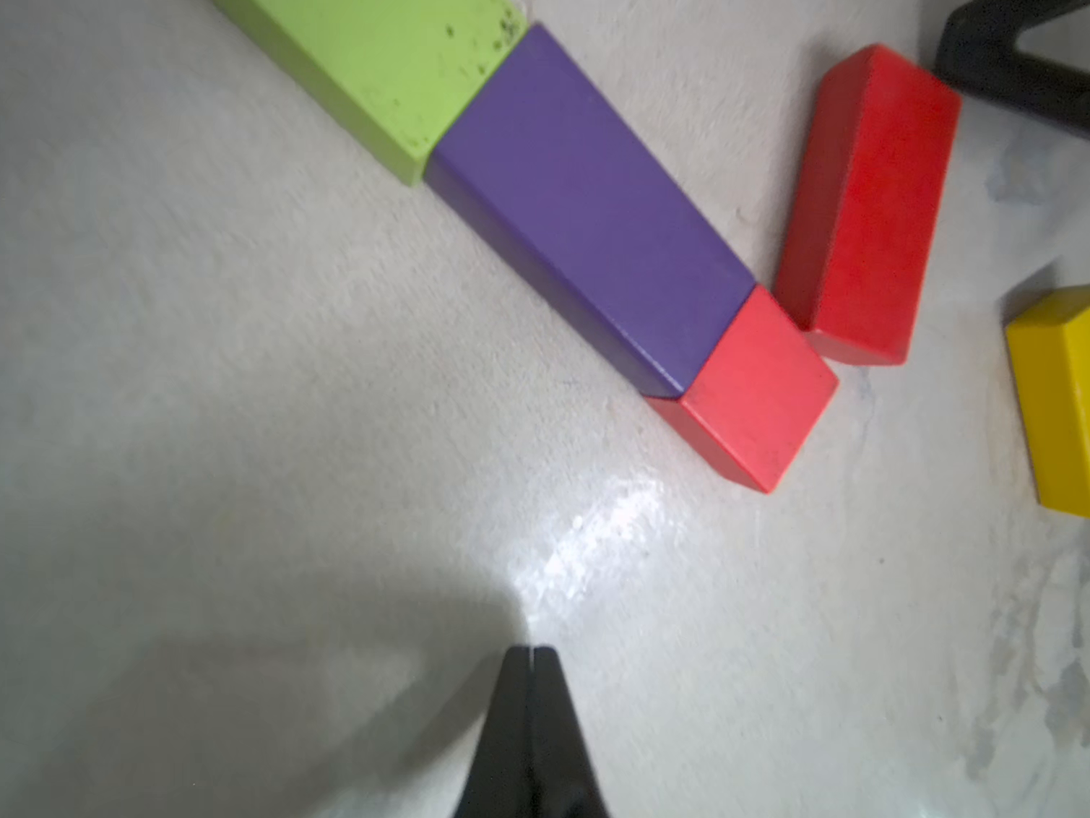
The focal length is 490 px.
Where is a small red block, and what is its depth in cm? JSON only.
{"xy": [745, 415], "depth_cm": 9.9}
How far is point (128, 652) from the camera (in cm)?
7.9
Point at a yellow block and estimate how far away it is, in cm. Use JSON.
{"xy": [1067, 339], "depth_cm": 13.6}
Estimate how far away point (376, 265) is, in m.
0.089
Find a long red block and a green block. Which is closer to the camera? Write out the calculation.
Long red block: pixel (875, 162), depth ≈ 10.8 cm
Green block: pixel (394, 47), depth ≈ 7.4 cm
Depths: 7.4 < 10.8
Closer: green block
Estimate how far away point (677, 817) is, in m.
0.118
